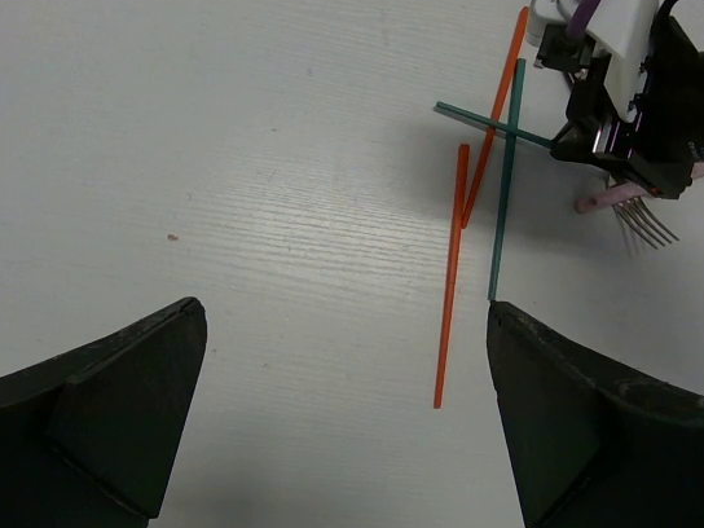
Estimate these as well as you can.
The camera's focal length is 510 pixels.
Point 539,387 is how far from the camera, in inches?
About 4.1in
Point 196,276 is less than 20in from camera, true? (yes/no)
Yes
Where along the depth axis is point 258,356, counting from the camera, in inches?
About 13.1in
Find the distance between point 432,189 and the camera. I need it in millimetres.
About 364mm
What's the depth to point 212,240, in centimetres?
About 34.0cm
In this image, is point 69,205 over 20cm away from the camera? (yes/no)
Yes
